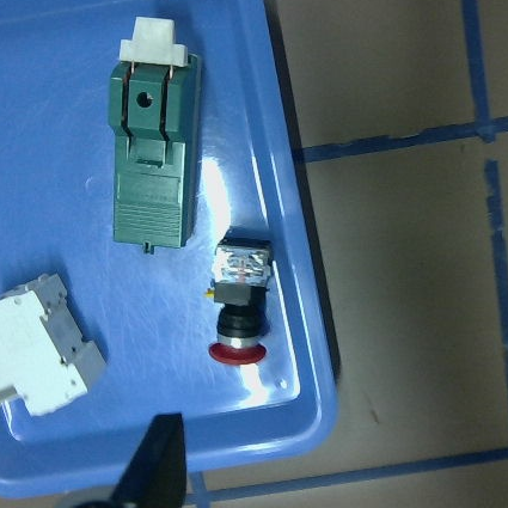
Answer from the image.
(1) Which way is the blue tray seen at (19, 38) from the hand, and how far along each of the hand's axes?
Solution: I'd say 7.6 inches left, 5.9 inches up and 8.0 inches forward.
